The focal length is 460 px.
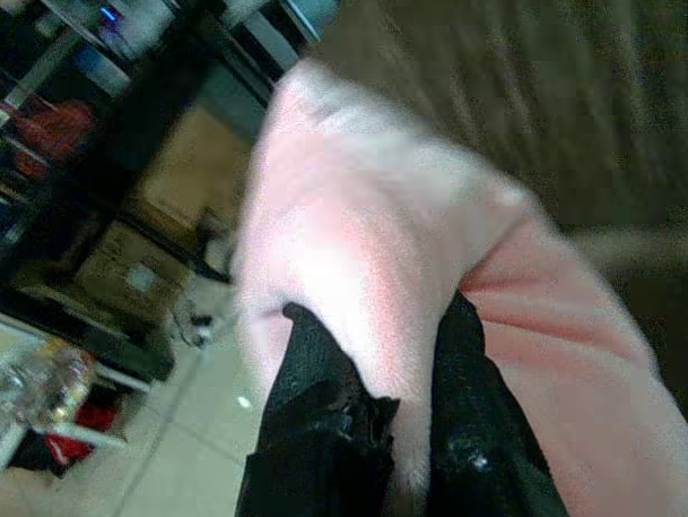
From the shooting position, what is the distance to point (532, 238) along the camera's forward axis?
5.24 inches

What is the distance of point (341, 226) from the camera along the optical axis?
0.07 metres

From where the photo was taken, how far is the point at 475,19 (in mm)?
433

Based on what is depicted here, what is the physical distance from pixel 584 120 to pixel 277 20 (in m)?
0.62

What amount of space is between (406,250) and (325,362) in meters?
0.02

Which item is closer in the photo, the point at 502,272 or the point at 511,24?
the point at 502,272

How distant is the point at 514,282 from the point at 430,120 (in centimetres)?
40.8

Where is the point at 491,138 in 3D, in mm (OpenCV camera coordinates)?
(155, -125, 482)

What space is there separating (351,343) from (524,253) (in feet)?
0.28

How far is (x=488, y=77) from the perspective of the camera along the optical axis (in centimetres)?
44.9

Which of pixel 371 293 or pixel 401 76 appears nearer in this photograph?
pixel 371 293

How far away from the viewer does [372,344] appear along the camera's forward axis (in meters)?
0.06

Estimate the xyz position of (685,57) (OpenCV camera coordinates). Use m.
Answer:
(0.263, -0.155, 0.357)

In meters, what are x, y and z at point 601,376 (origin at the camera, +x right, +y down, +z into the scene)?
(0.059, 0.027, 0.106)

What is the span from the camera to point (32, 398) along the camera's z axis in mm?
1418

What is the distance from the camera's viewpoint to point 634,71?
0.38 meters

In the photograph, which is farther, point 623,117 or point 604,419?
point 623,117

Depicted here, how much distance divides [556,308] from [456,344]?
0.222 feet

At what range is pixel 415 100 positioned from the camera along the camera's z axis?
19.43 inches

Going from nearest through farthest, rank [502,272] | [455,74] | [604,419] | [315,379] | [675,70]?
[315,379], [604,419], [502,272], [675,70], [455,74]

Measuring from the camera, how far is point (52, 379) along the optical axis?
143.4 centimetres

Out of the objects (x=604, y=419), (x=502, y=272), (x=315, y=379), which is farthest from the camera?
(x=502, y=272)

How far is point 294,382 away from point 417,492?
0.069 feet
